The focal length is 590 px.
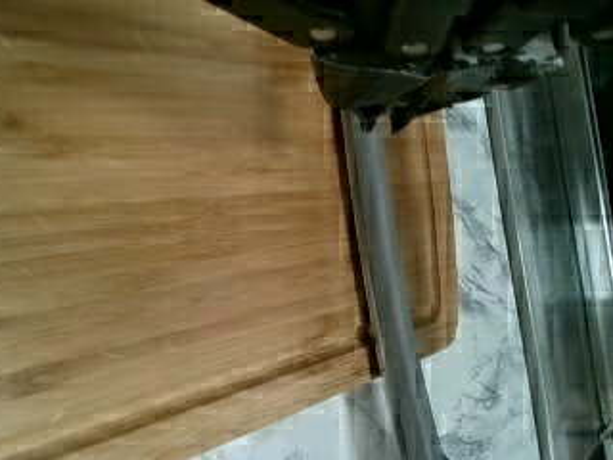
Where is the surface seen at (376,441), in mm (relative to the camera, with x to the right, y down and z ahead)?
(33, 99, 280)

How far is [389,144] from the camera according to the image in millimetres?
284

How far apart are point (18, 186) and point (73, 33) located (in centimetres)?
5.3

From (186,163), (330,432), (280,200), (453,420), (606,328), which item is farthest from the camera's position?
(606,328)

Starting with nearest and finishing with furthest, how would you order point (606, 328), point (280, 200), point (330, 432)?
point (280, 200)
point (330, 432)
point (606, 328)

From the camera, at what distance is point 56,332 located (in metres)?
0.169

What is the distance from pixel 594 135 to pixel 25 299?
0.338 m

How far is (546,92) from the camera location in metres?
0.385

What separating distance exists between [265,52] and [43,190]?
10.8 centimetres

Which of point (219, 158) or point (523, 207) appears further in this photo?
point (523, 207)

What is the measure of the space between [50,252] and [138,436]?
0.206 feet

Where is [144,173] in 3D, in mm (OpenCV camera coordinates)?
(-54, -19, 194)

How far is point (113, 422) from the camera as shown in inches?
6.96

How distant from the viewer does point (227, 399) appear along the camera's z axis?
0.204 meters

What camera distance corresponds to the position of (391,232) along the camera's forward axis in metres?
0.250

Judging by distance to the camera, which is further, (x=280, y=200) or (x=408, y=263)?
(x=408, y=263)

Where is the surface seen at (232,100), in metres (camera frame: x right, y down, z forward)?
(-0.028, -0.049, 0.223)

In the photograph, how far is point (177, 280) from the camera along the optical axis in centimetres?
19.7

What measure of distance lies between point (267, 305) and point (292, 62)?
0.102 meters

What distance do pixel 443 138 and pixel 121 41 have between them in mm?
179

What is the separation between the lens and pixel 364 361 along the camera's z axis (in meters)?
0.252

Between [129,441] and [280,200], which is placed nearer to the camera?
[129,441]

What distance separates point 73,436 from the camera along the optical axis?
0.169 m
